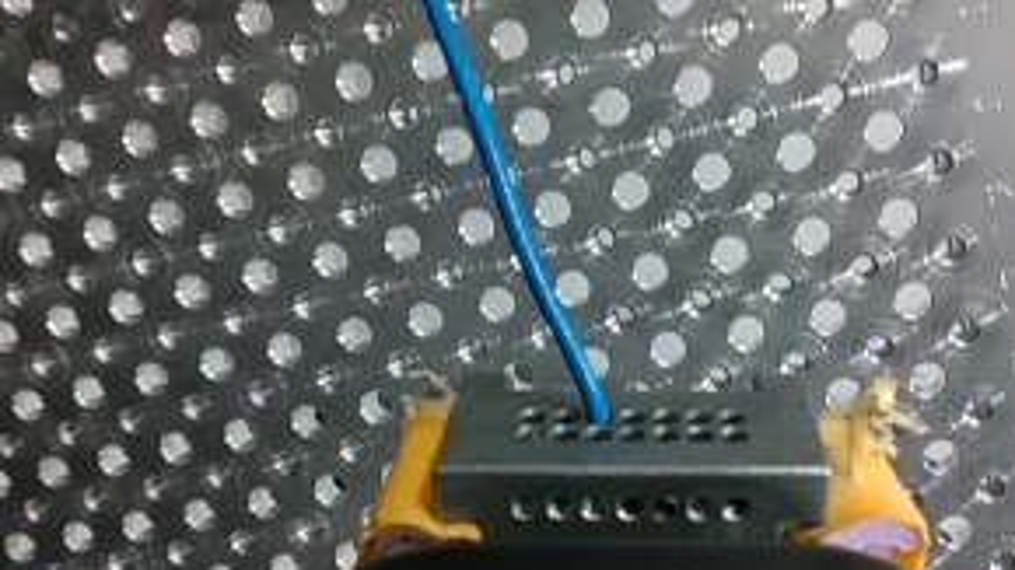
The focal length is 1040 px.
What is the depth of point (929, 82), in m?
0.237
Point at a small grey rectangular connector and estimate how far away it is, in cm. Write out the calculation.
Pixel: (705, 466)
Endpoints: (438, 462), (823, 457)
Size in pixels = √((823 - 438)² + (462 - 457)²) = 385 px
True size ≈ 4.3 cm
Distance = focal length × true size / size in pixels = 1040 × 4.3 / 385 = 11.6 cm
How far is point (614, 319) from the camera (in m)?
0.263
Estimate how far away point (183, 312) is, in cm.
28.1
